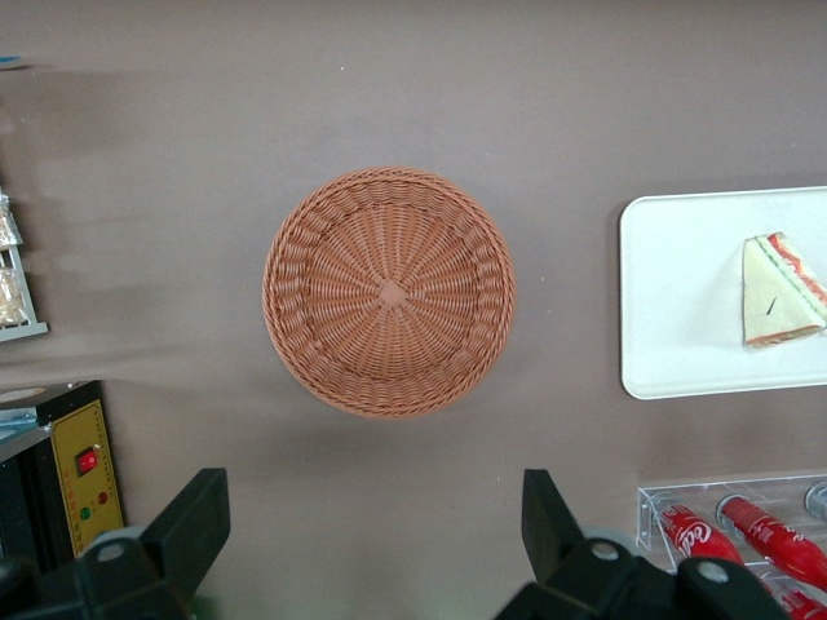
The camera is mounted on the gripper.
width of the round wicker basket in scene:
28.8 cm
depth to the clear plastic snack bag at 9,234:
57.1 cm
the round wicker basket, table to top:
5.6 cm
